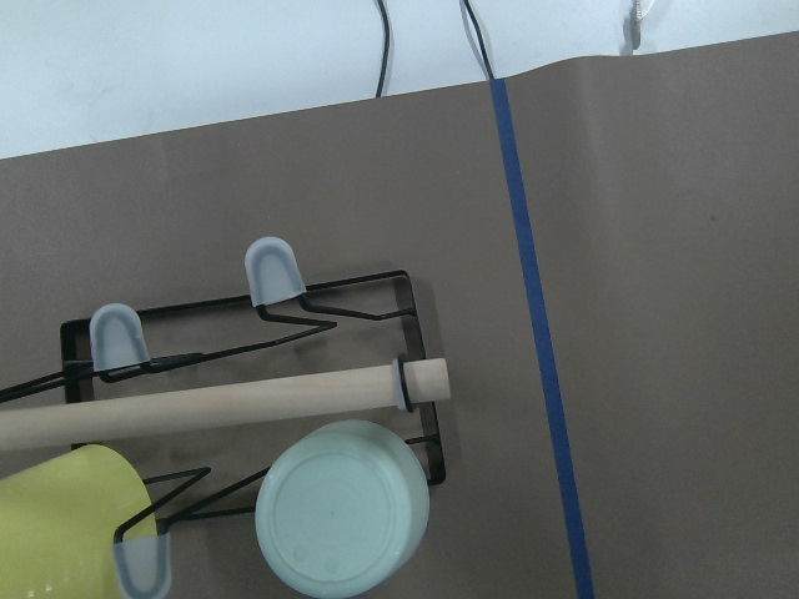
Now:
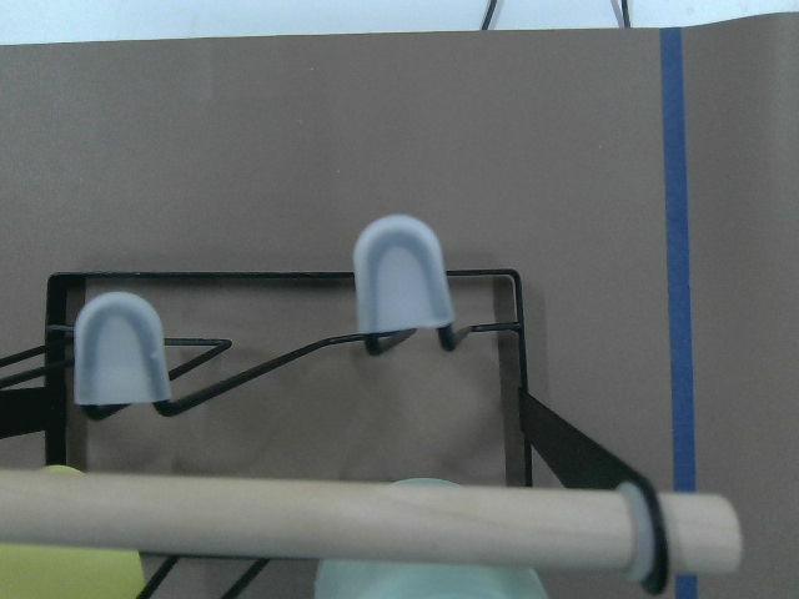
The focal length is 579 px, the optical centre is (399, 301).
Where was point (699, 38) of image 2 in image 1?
[519, 83]
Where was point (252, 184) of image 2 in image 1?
[205, 235]
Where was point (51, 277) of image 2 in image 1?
[63, 325]
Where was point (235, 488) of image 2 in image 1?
[186, 393]
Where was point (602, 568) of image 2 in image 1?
[382, 402]
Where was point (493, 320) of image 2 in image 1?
[395, 310]
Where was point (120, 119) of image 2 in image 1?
[101, 201]
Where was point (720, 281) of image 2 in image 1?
[559, 258]
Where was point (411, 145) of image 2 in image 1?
[319, 190]
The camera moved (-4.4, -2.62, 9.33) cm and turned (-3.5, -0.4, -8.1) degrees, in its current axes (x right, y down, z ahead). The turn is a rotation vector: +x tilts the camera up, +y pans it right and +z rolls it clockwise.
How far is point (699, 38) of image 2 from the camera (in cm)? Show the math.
Same point in image 1: (519, 83)
Lens distortion: small
Corrected for the turn = (519, 83) rotated by (3.5, 0.4, 8.1) degrees = (559, 61)
Disparity in x = 559 − 699 = -140 px
Pixels from centre = 559 − 399 = 160 px
Depth = (focal length × move right − pixels from centre × move ahead) ÷ disparity = (579 × (-4.4) − 160 × 9.33) ÷ (-140) = (-2547.6 − 1492.8) ÷ (-140) = -4040.4 ÷ (-140) = 28.9 cm
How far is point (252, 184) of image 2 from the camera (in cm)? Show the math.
Same point in image 1: (205, 235)
Lens distortion: small
Corrected for the turn = (205, 235) rotated by (3.5, 0.4, 8.1) degrees = (221, 172)
Disparity in x = 221 − 252 = -31 px
Pixels from centre = 221 − 399 = -178 px
Depth = (focal length × move right − pixels from centre × move ahead) ÷ disparity = (579 × (-4.4) − (-178) × 9.33) ÷ (-31) = (-2547.6 − (-1660.74)) ÷ (-31) = -886.86 ÷ (-31) = 28.6 cm
